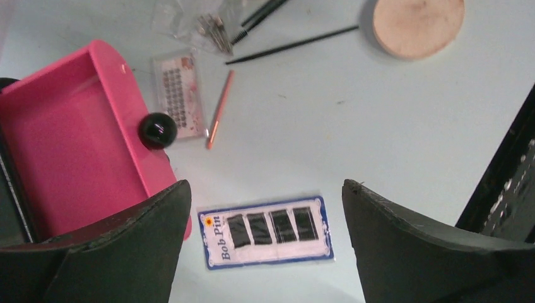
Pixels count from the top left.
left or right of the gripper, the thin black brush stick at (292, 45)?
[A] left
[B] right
B

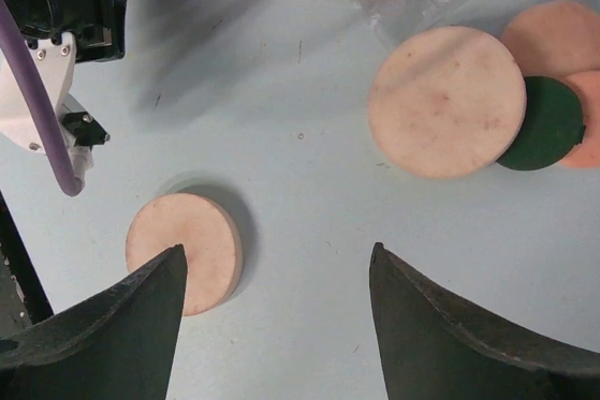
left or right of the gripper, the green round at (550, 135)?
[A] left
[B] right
B

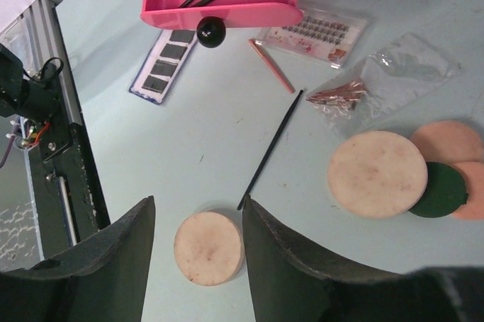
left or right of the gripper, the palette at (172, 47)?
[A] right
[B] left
B

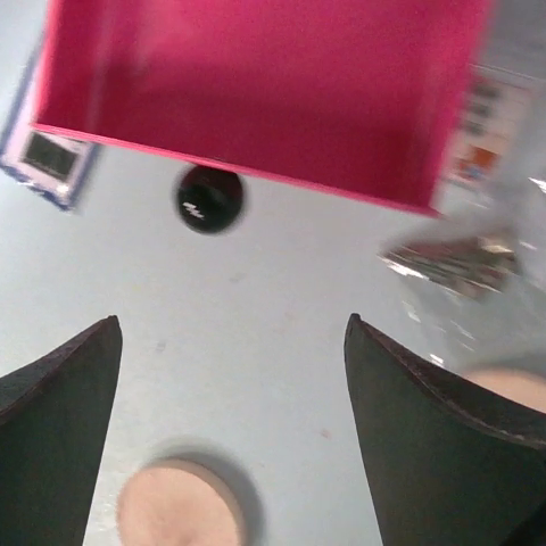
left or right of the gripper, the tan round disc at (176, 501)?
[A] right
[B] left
B

